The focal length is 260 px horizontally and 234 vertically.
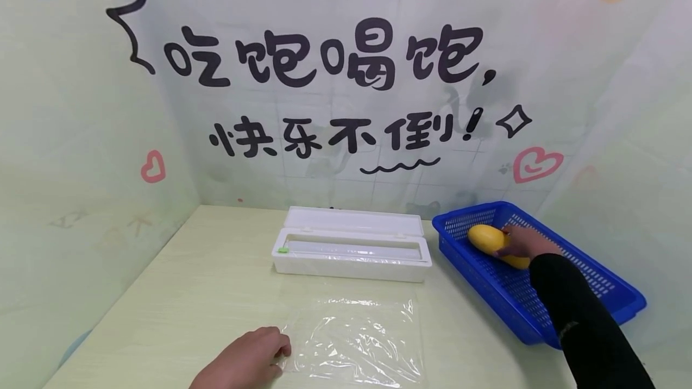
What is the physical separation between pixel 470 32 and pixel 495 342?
24.82 inches

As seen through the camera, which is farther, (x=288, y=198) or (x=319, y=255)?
(x=288, y=198)

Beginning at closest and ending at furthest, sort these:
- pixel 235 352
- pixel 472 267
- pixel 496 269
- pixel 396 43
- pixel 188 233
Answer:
1. pixel 235 352
2. pixel 396 43
3. pixel 472 267
4. pixel 496 269
5. pixel 188 233

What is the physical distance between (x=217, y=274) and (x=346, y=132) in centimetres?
47.4

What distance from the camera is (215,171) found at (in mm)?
694

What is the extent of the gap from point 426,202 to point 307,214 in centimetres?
33.7

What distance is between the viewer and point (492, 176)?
0.67m

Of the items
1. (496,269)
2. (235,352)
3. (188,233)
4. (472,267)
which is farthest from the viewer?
(188,233)

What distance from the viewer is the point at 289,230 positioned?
615mm

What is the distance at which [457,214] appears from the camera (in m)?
0.66

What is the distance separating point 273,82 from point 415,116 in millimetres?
310

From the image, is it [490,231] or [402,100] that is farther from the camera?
[490,231]

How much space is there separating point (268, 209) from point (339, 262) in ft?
1.13

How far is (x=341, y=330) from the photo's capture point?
0.50 meters

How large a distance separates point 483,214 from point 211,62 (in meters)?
0.74

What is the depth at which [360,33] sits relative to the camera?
47.7 centimetres

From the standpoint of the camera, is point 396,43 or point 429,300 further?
point 429,300

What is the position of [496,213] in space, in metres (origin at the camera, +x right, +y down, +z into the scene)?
(0.413, 0.059, 0.699)

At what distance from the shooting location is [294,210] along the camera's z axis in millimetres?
669

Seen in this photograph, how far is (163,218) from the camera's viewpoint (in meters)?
0.65

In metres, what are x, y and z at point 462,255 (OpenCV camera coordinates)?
(0.253, 0.146, 0.556)

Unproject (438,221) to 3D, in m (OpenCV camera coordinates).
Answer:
(0.225, 0.074, 0.627)

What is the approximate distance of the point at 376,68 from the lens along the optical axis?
1.663 feet
